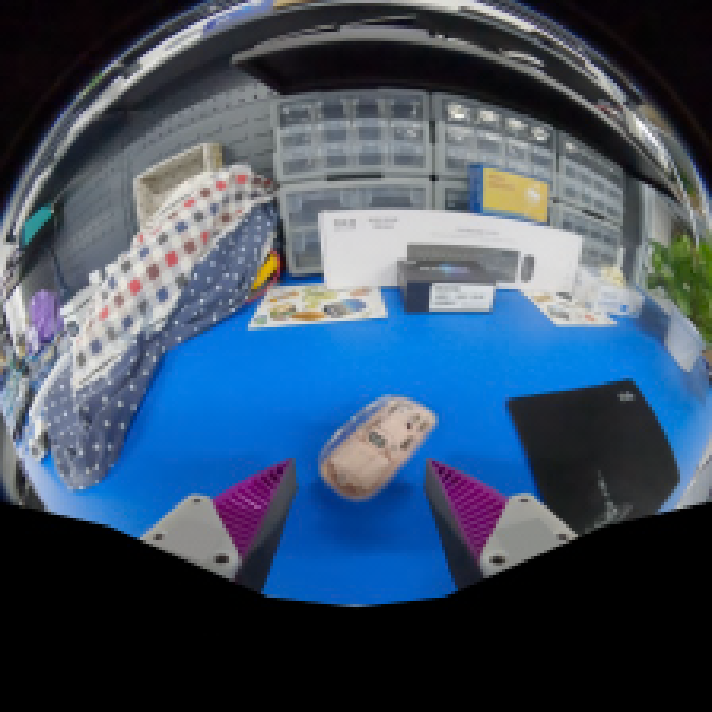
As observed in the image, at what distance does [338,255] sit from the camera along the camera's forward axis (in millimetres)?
454

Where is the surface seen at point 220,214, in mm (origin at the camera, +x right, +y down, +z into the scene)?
(-252, -261, 423)

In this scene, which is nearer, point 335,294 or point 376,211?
point 376,211

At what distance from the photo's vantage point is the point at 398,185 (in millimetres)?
433

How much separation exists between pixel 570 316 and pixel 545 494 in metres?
0.385

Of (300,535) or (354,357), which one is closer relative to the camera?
(300,535)

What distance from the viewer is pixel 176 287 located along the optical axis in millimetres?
352

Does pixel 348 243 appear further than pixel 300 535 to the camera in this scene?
Yes

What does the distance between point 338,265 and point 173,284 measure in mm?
279

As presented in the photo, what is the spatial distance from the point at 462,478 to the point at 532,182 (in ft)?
1.667

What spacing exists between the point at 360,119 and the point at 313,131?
3.48 inches

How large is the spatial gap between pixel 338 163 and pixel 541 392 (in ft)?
1.576

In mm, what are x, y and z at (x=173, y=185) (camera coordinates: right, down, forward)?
(-498, -459, 515)

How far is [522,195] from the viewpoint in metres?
0.366

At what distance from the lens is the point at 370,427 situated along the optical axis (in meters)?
0.227

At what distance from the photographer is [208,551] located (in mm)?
62

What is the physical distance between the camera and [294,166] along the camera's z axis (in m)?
0.411

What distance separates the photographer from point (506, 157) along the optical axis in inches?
14.77

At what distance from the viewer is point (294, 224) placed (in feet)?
1.566

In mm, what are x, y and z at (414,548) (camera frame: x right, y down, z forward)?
(41, 135, 156)

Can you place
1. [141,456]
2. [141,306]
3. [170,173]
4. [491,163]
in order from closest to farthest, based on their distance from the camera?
[141,456], [141,306], [491,163], [170,173]

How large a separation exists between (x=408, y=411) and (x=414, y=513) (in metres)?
0.090

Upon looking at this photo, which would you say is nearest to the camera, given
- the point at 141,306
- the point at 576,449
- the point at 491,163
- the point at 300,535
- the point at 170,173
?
the point at 300,535
